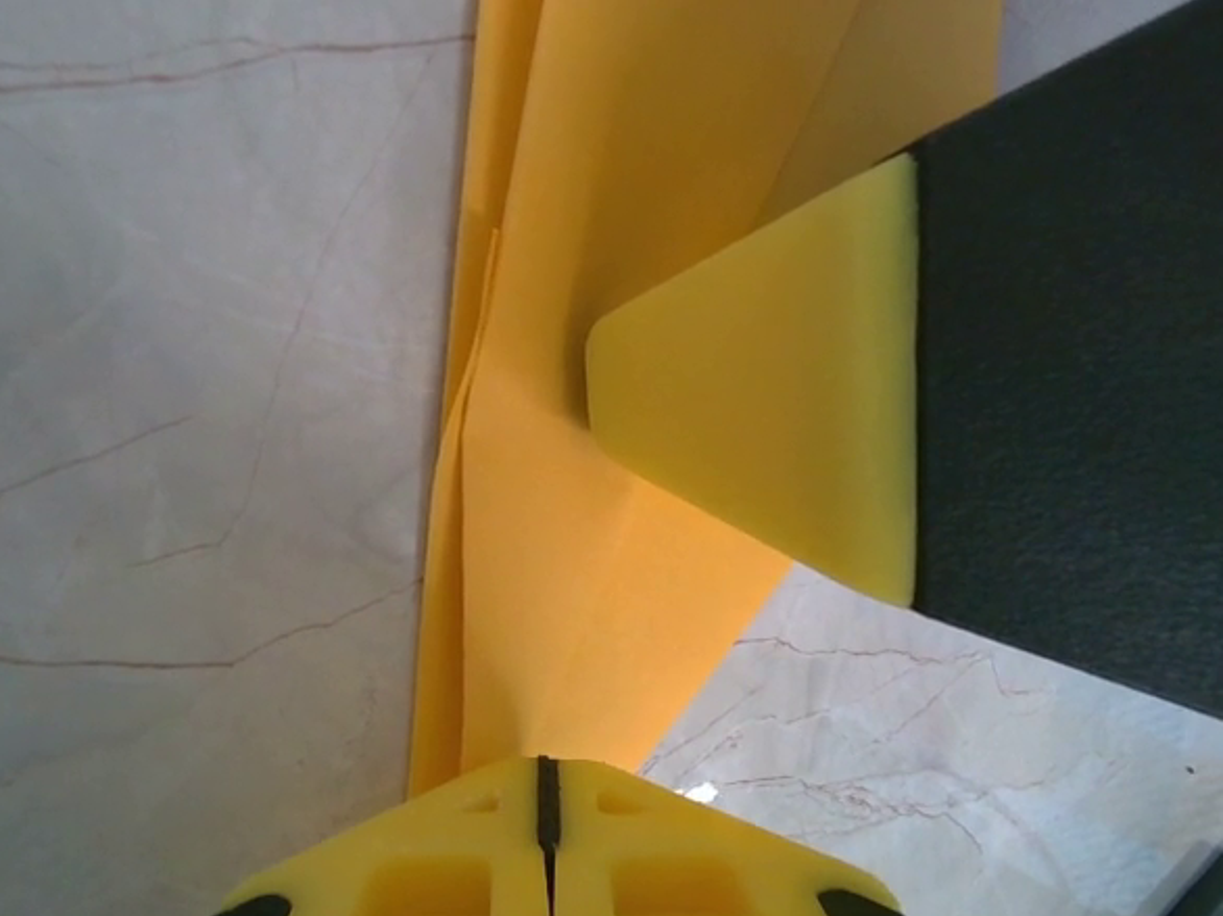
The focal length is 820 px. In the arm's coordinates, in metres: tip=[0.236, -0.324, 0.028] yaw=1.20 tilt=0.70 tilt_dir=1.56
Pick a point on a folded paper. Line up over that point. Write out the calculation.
Folded paper: pixel (539, 462)
Going straight down, the gripper lands at: (505, 772)
Offset right in the image: about 0.004 m
Offset up in the image: about 0.038 m
Image right, in the arm's axes = (cos(yaw), sin(yaw)) = (cos(1.20), sin(1.20)) = (0.362, 0.932)
Image up, in the arm's axes = (-sin(yaw), cos(yaw)) = (-0.932, 0.362)
Move = offset right * image right + offset up * image up = 0.004 * (0.362, 0.932) + 0.038 * (-0.932, 0.362) = (-0.034, 0.017) m
Target = tip + move = (0.236, -0.324) + (-0.034, 0.017) = (0.202, -0.307) m
Distance to move = sqrt((-0.034)^2 + 0.017^2) = 0.038 m
Lined up already (within 0.02 m)? 0.038 >= 0.02, so no
